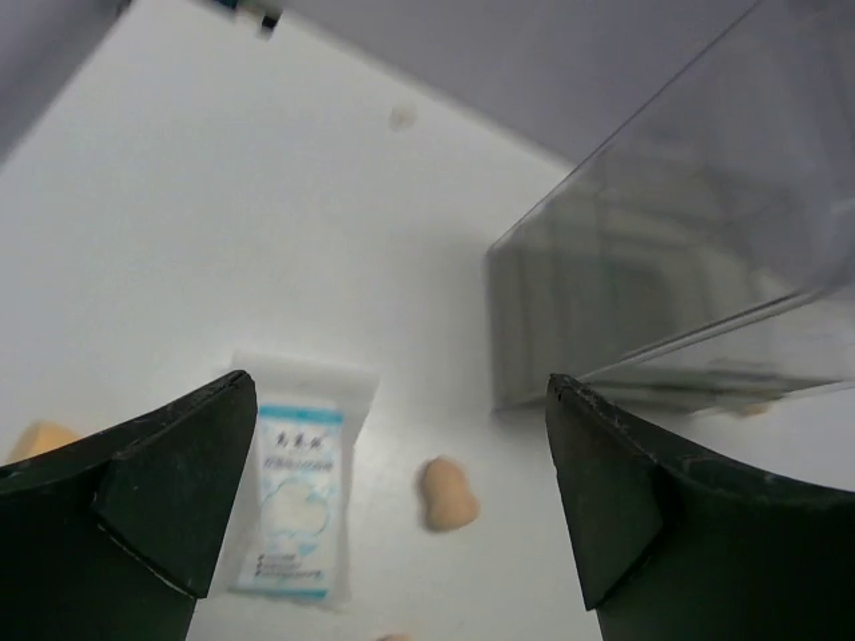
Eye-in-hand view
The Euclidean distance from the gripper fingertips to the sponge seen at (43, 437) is 286 mm.
